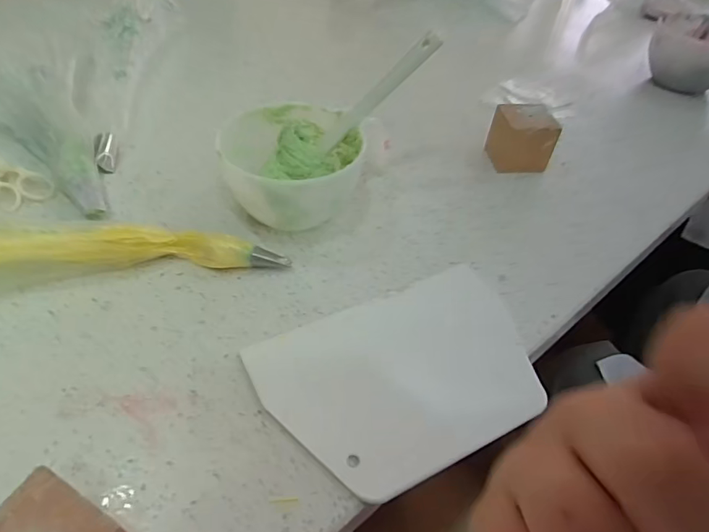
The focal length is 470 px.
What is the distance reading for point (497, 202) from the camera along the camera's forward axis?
456 millimetres

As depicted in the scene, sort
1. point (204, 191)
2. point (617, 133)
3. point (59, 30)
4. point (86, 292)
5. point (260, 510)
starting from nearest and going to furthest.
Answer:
1. point (260, 510)
2. point (86, 292)
3. point (204, 191)
4. point (59, 30)
5. point (617, 133)

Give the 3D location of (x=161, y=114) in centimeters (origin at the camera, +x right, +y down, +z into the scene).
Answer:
(-23.0, -18.0, 54.4)

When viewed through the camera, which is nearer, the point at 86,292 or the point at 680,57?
the point at 86,292

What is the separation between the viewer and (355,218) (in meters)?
0.42

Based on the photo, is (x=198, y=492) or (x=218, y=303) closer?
(x=198, y=492)

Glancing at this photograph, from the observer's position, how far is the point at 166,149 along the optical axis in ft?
1.59

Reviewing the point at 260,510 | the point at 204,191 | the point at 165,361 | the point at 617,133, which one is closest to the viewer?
the point at 260,510

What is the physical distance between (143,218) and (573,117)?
21.49 inches

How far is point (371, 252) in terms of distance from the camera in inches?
15.41

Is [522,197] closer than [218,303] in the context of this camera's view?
No

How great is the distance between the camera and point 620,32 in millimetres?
1000

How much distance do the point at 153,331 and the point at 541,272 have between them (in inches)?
12.04

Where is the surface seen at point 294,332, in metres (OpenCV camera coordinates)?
(-0.043, 0.047, 0.327)

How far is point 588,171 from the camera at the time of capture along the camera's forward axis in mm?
523

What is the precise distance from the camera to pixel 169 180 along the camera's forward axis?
0.45 meters

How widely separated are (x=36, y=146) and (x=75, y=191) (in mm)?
109

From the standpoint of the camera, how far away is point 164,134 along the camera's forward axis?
509 millimetres

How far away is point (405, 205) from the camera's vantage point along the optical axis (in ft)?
1.45

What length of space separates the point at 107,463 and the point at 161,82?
50.5 centimetres

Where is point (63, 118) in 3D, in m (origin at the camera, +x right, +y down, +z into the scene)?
(-0.292, -0.148, 0.454)

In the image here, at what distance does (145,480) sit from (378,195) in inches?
11.96

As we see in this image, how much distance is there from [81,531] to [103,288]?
0.644ft
